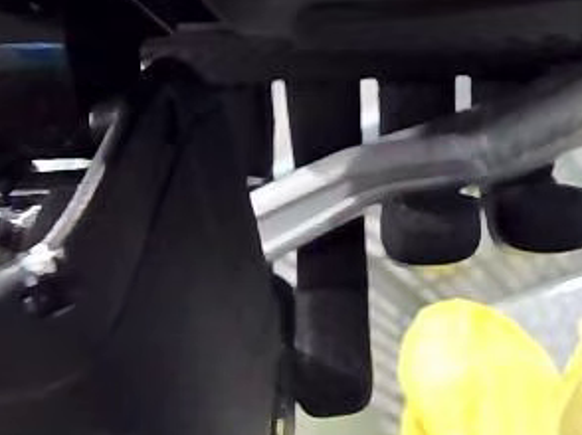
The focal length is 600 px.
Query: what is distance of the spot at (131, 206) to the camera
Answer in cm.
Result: About 5.5 centimeters
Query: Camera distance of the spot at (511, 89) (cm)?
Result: About 9.6 centimeters
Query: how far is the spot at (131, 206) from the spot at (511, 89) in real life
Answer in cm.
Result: About 6.9 centimeters
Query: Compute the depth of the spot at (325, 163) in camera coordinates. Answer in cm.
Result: About 10.1 centimeters
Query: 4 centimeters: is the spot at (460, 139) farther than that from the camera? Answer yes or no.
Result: Yes
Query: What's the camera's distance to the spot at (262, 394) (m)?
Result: About 0.082 meters
